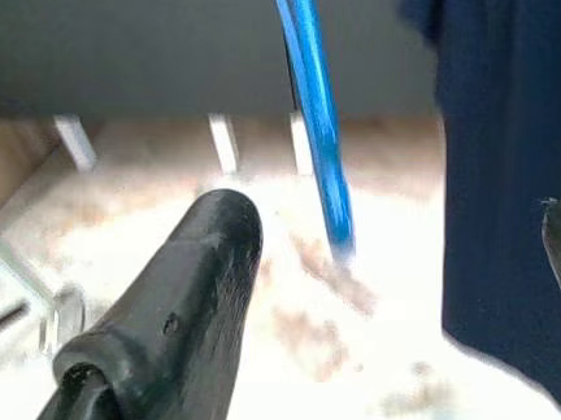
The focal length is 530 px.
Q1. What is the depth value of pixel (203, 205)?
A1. About 9.4 centimeters from the camera.

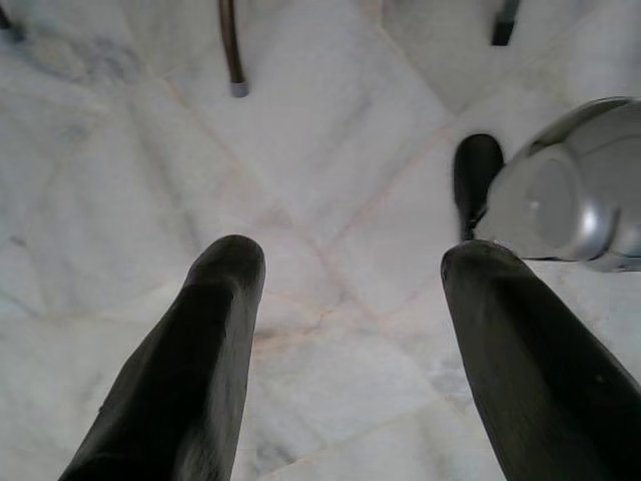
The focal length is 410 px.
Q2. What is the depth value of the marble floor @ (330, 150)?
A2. About 60.2 centimeters from the camera.

